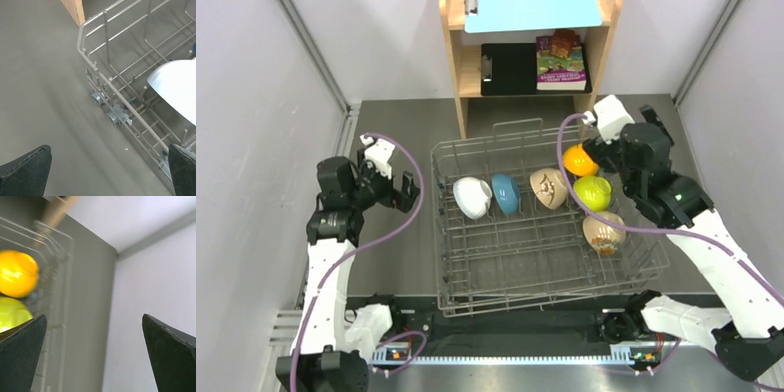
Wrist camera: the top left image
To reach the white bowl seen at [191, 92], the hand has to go right.
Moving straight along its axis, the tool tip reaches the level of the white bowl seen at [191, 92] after 122 millimeters.
